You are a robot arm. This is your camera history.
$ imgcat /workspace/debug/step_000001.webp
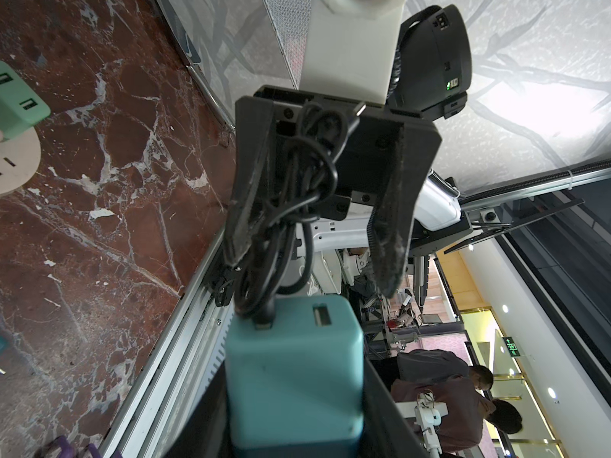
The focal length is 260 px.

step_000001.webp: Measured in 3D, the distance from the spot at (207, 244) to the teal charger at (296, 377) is 0.432 metres.
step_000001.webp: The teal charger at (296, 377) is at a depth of 0.070 metres.
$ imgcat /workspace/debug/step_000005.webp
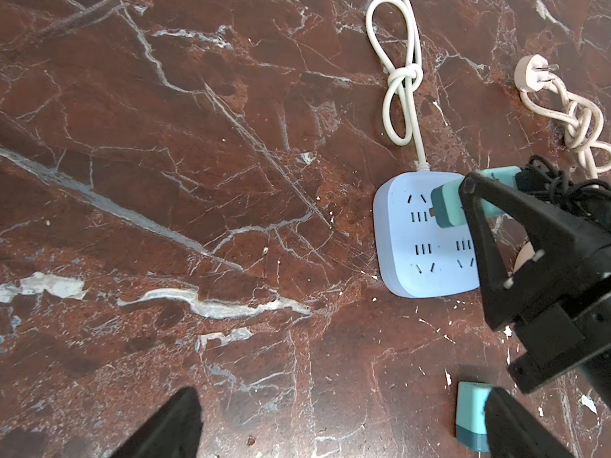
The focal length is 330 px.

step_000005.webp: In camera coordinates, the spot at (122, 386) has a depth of 0.224 metres.
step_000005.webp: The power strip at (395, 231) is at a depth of 0.257 metres.
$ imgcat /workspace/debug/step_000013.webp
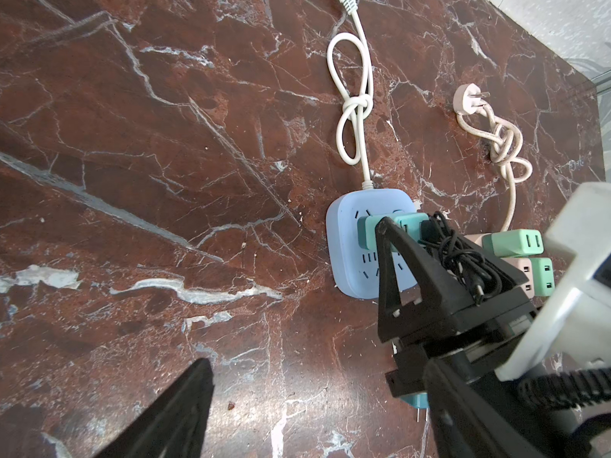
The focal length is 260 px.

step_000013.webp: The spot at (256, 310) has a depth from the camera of 0.227 metres.
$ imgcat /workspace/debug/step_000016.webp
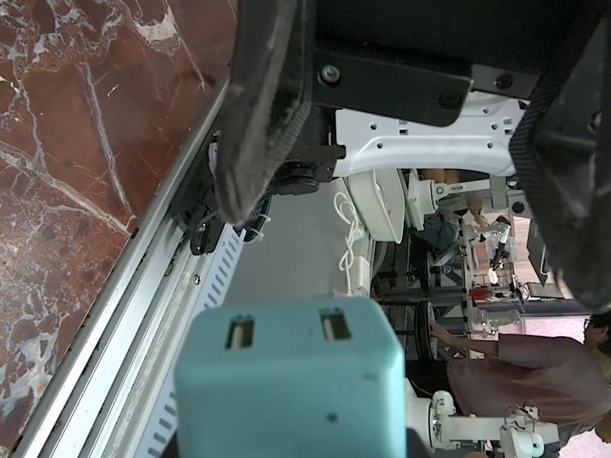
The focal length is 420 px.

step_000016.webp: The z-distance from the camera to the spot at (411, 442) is 0.084 metres.
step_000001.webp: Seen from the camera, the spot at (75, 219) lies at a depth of 0.277 metres.
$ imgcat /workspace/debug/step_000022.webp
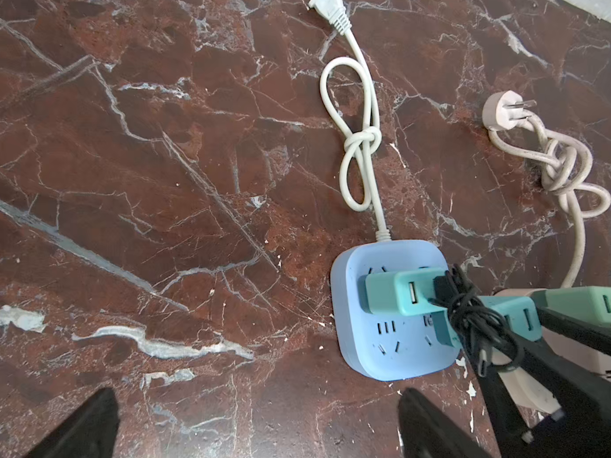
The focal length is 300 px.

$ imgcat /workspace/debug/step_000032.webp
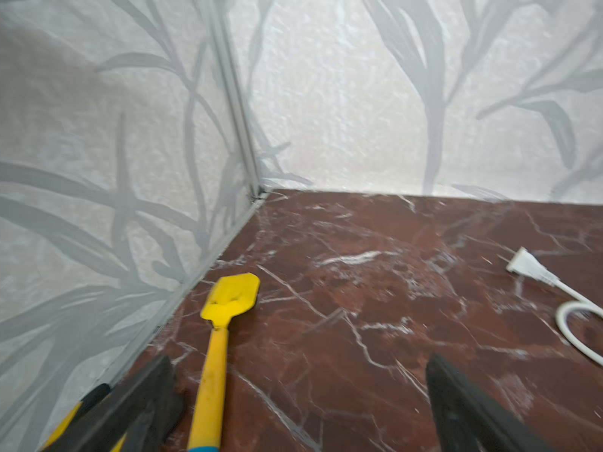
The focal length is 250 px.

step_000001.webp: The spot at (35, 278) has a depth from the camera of 0.236 metres.
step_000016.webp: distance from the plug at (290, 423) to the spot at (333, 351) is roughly 0.013 metres
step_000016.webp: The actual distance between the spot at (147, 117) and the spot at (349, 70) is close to 0.312 metres.
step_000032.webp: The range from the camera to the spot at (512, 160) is 0.444 metres.
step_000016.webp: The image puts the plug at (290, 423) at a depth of 0.073 metres.
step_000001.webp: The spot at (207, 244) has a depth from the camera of 0.466 metres.
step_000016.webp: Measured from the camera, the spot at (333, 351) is 0.074 metres away.
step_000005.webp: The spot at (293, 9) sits 0.291 metres from the camera.
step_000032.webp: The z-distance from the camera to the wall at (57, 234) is 0.291 metres.
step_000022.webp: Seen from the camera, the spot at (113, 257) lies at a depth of 0.196 metres.
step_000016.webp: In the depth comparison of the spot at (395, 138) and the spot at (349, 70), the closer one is the spot at (349, 70).
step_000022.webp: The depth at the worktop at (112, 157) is 0.209 metres.
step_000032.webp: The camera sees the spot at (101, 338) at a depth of 0.342 metres.
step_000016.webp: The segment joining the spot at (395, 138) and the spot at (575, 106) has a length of 0.302 metres.
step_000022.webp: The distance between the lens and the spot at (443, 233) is 0.317 metres.
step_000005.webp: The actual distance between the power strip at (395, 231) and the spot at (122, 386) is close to 0.206 metres.
